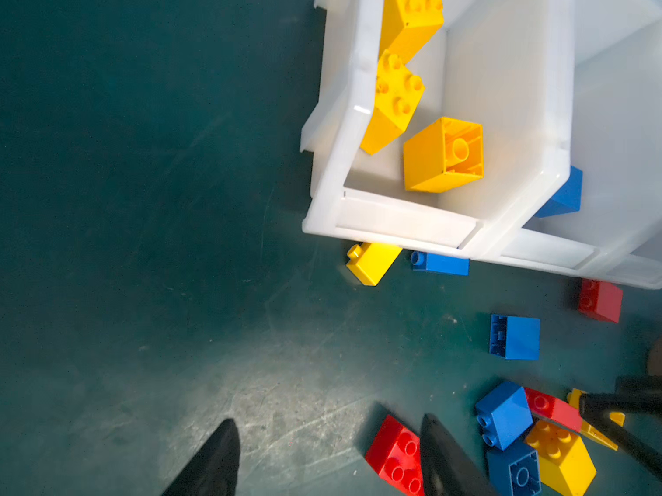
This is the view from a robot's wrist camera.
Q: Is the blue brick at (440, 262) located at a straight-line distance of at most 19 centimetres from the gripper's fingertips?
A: yes
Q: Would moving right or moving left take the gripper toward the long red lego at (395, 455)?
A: right
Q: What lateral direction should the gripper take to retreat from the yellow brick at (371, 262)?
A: left
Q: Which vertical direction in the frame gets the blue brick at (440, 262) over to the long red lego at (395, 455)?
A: down
